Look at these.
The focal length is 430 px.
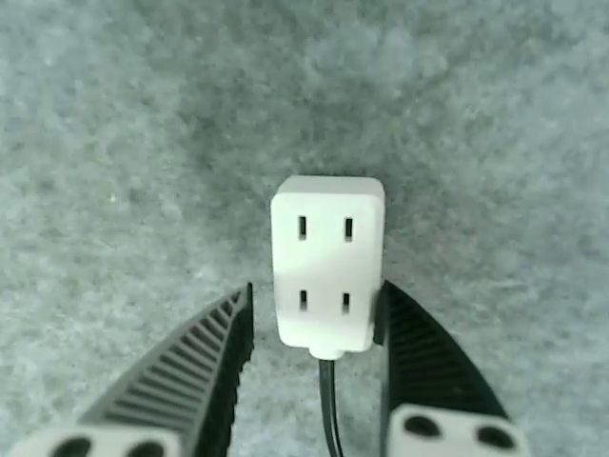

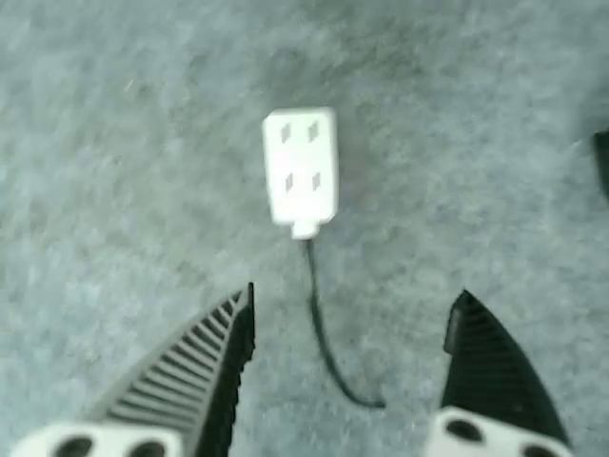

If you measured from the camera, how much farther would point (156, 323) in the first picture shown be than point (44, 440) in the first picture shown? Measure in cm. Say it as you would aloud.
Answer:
eight centimetres
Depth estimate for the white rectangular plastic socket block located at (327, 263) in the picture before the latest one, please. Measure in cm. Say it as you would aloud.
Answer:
eleven centimetres
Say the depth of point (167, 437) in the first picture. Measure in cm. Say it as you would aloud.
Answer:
seven centimetres
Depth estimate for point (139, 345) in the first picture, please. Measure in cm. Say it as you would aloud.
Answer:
fifteen centimetres
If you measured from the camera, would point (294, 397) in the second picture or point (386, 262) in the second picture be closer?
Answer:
point (386, 262) in the second picture
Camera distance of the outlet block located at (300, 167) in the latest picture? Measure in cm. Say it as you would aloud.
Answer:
eighteen centimetres
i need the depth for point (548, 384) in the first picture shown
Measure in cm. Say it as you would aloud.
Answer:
sixteen centimetres
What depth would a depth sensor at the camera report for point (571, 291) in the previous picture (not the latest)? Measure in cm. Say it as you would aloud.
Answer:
fourteen centimetres
